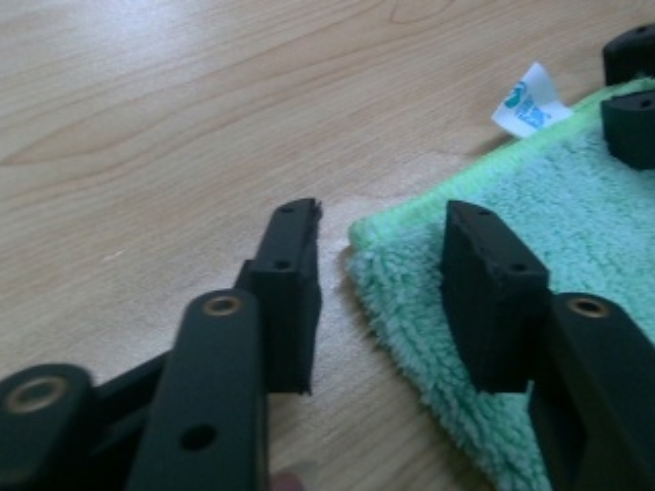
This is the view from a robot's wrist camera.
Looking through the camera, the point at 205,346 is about 6.3 cm away.
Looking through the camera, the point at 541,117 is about 13.7 cm away.
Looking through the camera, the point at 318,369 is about 10.2 cm away.
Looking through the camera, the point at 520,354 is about 7.3 cm away.
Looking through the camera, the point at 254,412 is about 5.3 cm away.
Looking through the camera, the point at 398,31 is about 15.4 cm away.
